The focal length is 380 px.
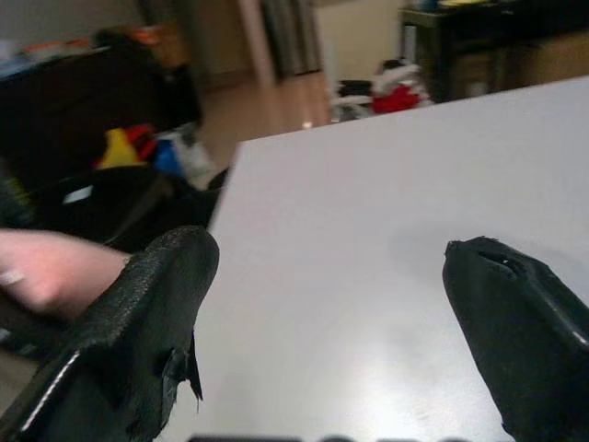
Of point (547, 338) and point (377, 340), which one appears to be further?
point (377, 340)

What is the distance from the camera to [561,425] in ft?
0.211

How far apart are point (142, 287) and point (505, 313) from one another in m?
0.070

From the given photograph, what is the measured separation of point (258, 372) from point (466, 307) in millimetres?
179

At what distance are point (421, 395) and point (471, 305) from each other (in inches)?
5.68

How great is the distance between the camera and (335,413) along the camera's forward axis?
0.206 metres

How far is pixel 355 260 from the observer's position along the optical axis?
1.033ft

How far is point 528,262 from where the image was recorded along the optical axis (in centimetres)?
7.5

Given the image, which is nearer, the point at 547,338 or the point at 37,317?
the point at 547,338

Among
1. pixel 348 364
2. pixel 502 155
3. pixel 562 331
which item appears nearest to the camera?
pixel 562 331

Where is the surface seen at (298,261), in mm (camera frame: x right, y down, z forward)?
(0, 36, 326)

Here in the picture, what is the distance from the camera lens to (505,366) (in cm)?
7.5

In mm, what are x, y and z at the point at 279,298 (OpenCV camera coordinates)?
(-15, 60, 292)

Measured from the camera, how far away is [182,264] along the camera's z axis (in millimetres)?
79

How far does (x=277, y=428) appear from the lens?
0.204 m

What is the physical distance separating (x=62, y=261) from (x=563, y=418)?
0.611 m

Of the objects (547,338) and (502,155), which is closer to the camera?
(547,338)

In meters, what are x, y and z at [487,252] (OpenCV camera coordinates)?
(0.041, 0.007, 0.083)

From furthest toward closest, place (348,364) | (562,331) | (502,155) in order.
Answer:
(502,155) → (348,364) → (562,331)

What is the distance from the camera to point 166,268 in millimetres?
73

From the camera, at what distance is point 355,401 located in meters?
0.209

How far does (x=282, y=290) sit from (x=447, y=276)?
0.683ft
